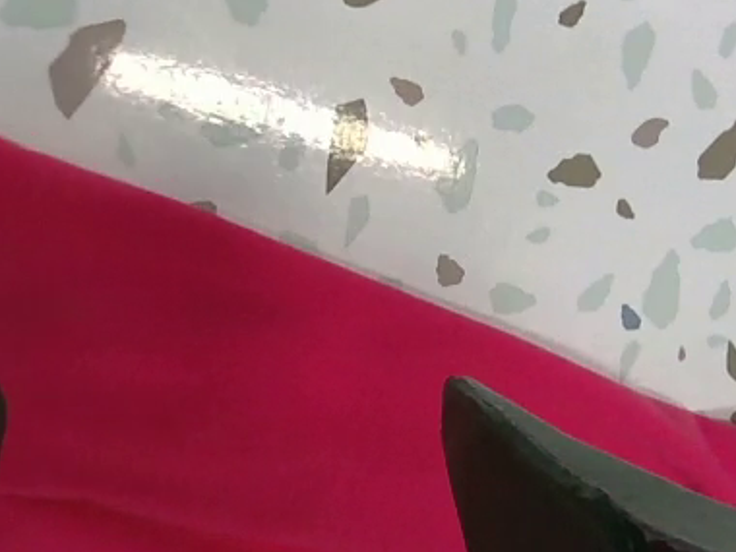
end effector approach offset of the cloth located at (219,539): 0.6 centimeters.
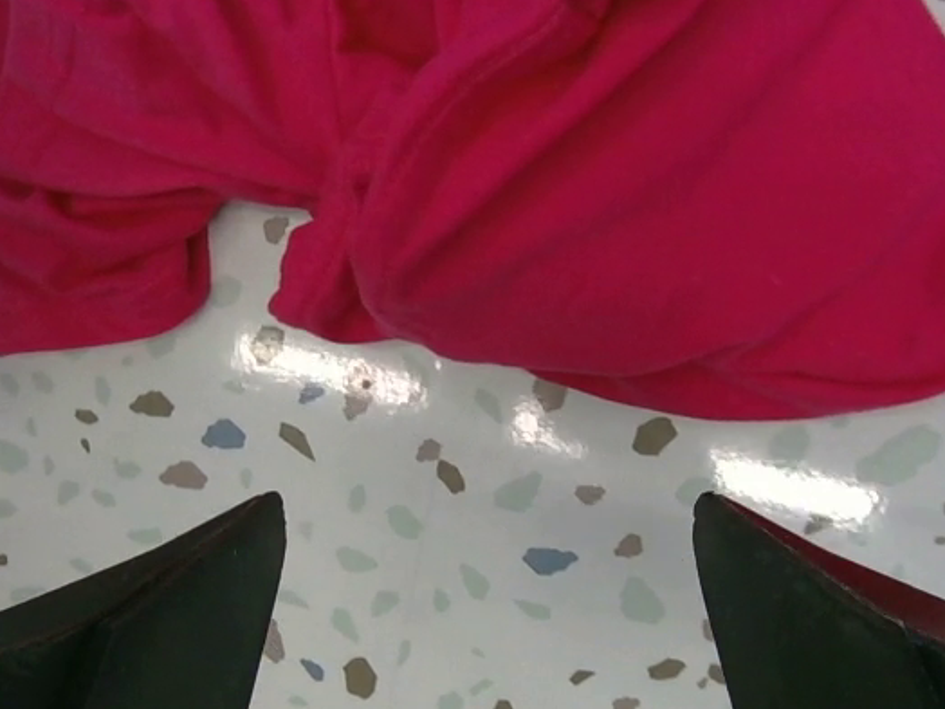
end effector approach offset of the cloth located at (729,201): 8.7 centimeters.
